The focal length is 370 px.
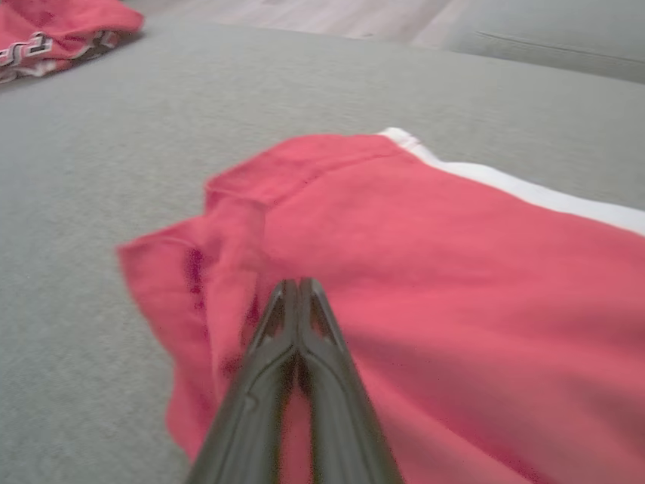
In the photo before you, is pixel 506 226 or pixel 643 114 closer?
pixel 506 226

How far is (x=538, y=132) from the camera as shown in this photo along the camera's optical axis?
220 mm

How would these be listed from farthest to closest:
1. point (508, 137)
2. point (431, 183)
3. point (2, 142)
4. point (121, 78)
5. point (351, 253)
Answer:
point (121, 78)
point (2, 142)
point (508, 137)
point (431, 183)
point (351, 253)

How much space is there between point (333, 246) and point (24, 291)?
167mm

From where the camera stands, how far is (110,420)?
0.133m

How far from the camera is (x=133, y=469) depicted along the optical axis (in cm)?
12.2

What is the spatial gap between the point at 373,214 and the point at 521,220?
0.050 m

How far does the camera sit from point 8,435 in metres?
0.134

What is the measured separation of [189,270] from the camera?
0.370 feet

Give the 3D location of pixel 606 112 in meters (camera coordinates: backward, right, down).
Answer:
(-0.237, 0.172, -0.078)

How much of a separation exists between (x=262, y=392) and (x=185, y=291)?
5.4 centimetres

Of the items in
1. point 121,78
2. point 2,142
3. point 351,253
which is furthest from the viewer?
point 121,78

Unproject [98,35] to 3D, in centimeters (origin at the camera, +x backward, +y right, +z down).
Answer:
(-36.3, -22.6, -20.9)

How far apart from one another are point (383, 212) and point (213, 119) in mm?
175

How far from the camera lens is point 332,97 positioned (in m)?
0.260

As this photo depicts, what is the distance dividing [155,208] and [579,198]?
21.3 cm

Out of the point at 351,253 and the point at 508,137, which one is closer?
the point at 351,253

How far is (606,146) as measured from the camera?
0.209 meters

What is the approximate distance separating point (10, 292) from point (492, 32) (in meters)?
0.518

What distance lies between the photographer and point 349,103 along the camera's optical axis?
0.252m

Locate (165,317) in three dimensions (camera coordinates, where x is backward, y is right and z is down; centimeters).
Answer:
(-10.9, -4.8, 2.3)

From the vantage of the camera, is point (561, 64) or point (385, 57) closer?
point (385, 57)

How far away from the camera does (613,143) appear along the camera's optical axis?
0.211 metres
